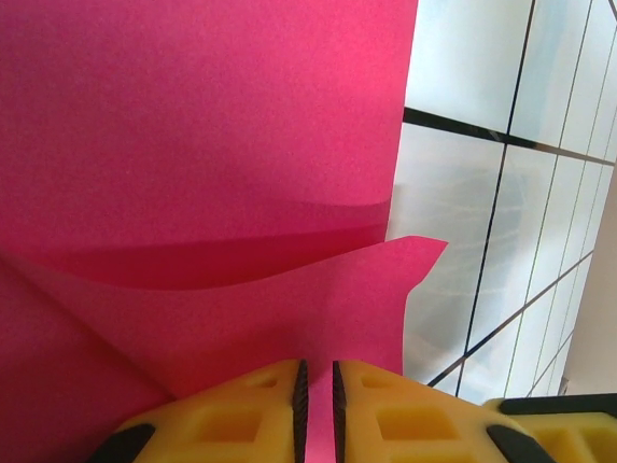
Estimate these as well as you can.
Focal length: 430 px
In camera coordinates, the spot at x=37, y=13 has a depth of 1.9 inches.
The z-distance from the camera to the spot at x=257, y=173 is 3.0 inches.
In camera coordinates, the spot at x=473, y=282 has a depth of 7.2 inches.
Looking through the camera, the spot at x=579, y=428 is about 4.1 inches away.
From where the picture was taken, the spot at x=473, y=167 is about 6.1 inches away.
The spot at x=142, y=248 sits 2.5 inches from the camera.
